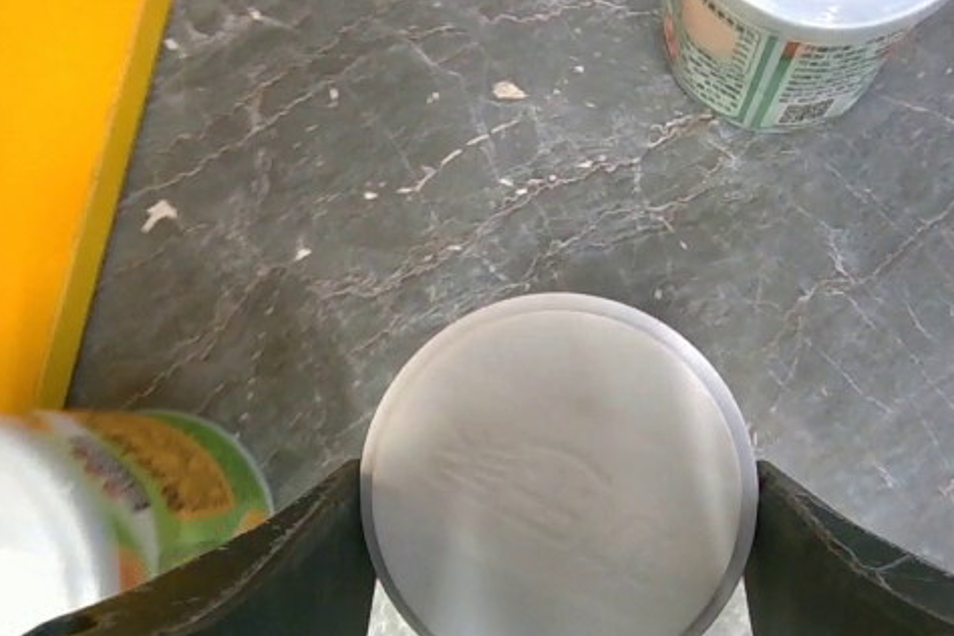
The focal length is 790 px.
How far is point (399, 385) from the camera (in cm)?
12.8
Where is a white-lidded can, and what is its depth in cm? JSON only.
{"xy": [785, 5], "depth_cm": 15.9}
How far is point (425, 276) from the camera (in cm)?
23.0
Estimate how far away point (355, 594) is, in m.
0.128
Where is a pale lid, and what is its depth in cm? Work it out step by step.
Pixel: (558, 478)
Edge pixels: (363, 490), (755, 490)
Apparent span = 755 - 363 = 392 px
True span ≈ 6.4 cm
Distance from the camera = focal length × true span / apparent span = 790 × 6.4 / 392 = 12.9 cm
